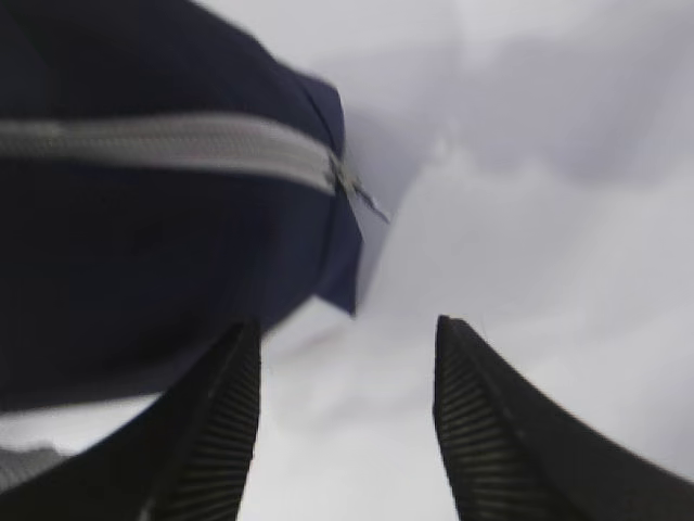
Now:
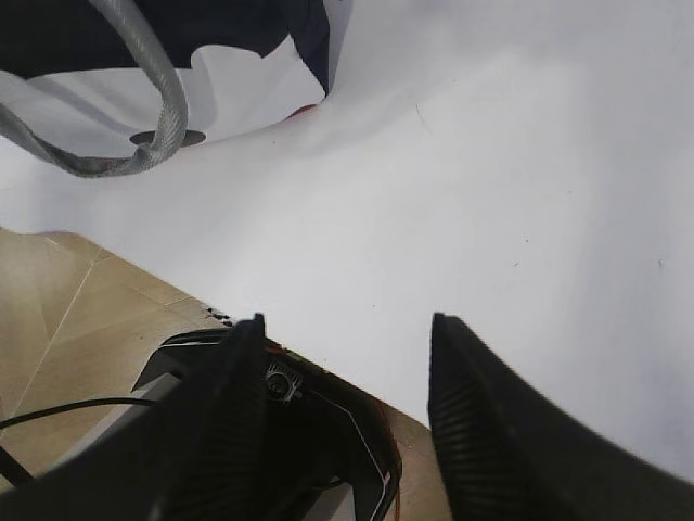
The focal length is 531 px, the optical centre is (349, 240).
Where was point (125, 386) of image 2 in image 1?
hidden
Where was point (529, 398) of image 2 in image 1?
on the gripper
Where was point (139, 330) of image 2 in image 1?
hidden
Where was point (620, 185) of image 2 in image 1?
out of view
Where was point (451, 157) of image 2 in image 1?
hidden
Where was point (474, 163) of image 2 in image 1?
hidden
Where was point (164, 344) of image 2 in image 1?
hidden
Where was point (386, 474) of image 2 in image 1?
out of view
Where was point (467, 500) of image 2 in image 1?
on the gripper
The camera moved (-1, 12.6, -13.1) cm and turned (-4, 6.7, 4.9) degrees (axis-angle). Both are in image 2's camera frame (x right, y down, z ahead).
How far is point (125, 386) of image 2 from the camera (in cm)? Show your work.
Match in image 1: hidden, so can't triangulate
Depth by eye ≈ 125.6 cm
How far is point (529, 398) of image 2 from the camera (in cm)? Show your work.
Match in image 1: it moves with the camera, so can't triangulate
Depth by eye ≈ 8.5 cm
